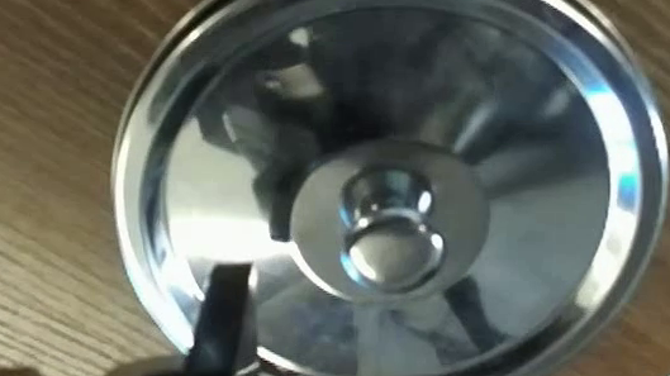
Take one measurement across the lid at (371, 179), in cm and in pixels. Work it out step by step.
Real span ≈ 10.1 cm
Edge pixels: (118, 219), (661, 135)
Span in the image = √((661 - 118)² + (219 - 135)²) = 549 px
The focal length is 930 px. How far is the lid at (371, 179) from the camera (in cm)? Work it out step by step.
Depth = focal length · real span / span in the image = 930 · 10.1 / 549 = 17.1 cm
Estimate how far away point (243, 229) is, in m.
0.18
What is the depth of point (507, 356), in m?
0.19
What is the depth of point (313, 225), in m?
0.17
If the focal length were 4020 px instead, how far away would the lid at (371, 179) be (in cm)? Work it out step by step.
Depth = focal length · real span / span in the image = 4020 · 10.1 / 549 = 74.0 cm
